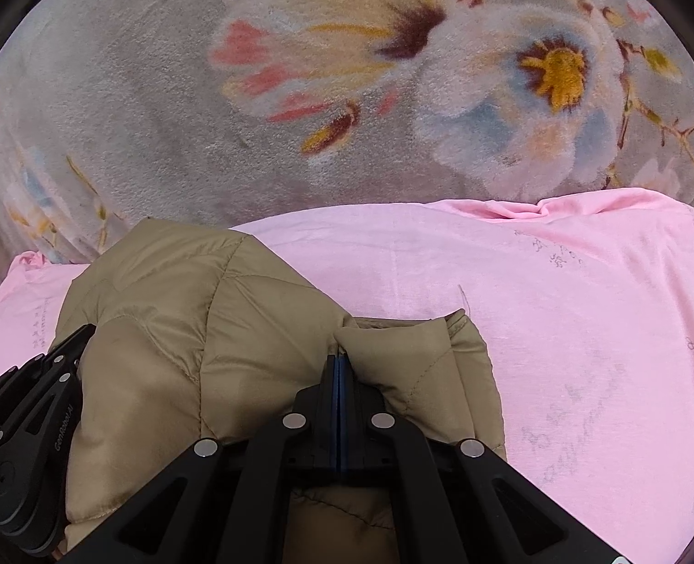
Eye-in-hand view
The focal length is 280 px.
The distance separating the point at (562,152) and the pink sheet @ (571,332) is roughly 16.8 centimetres.
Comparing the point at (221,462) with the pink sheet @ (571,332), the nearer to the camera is the point at (221,462).
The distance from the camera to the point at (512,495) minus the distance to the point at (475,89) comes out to -11.2 centimetres.
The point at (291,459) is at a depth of 6.4 centimetres.
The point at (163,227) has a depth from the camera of 15.0 centimetres.
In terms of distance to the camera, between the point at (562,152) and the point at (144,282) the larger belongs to the point at (562,152).
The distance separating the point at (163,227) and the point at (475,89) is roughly 23.5 centimetres.
